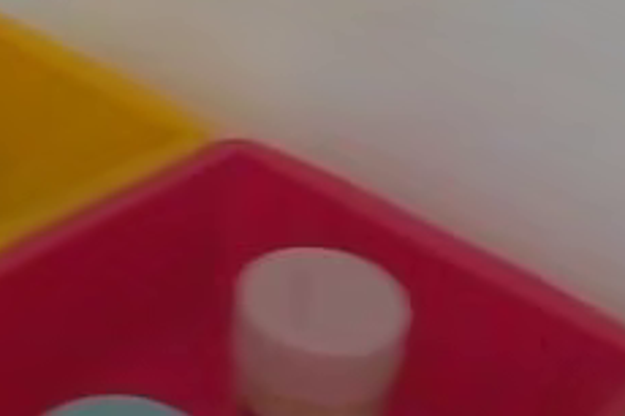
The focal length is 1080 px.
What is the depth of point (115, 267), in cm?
37.4
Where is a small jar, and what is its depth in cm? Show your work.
Position in the image: (319, 338)
Edge pixels: (238, 390), (388, 393)
Size in the image = sqrt((388 - 238)^2 + (393 - 390)^2) = 150 px
Actual size ≈ 4.3 cm
Distance from the camera = focal length * actual size / size in the image = 1080 * 4.3 / 150 = 31.0 cm
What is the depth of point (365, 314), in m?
0.308
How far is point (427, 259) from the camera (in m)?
0.363
